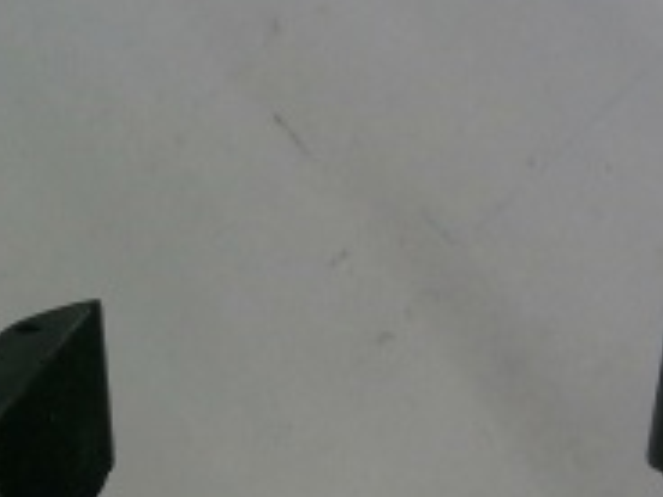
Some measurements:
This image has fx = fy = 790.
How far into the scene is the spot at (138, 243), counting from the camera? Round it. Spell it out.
Twenty-four centimetres
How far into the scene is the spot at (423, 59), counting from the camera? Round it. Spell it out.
Twenty-three centimetres
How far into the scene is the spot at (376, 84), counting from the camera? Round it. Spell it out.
Twenty-three centimetres
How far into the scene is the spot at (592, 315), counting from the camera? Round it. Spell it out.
Twenty-three centimetres
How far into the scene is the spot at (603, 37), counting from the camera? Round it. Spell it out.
Twenty-three centimetres
